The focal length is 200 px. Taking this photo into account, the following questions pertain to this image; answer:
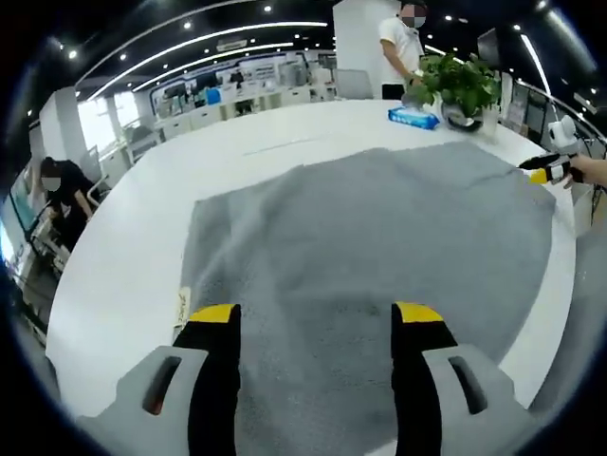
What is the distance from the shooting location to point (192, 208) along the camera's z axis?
266mm

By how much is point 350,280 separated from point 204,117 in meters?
2.648

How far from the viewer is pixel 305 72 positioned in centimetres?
280.7

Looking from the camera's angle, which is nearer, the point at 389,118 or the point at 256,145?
the point at 256,145

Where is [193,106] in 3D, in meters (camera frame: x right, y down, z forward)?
(-3.169, -3.084, 4.128)

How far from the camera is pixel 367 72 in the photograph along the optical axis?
189.1cm

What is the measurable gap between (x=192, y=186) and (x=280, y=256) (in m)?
0.254

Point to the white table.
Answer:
[122, 266]

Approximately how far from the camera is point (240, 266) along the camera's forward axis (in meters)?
0.181

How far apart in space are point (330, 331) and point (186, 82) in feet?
20.554

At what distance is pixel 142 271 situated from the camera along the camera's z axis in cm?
17.7

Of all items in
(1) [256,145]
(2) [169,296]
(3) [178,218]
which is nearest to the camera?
(2) [169,296]

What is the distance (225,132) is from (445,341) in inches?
30.18

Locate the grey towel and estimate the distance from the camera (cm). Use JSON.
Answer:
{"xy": [380, 237], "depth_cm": 19.5}

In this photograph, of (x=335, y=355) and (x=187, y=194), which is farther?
(x=187, y=194)

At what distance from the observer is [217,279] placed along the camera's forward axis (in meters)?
0.170

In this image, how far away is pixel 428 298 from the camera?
137mm

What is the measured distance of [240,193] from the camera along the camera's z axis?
28.2cm

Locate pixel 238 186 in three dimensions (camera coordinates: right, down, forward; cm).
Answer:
(-11.4, -5.4, 29.9)
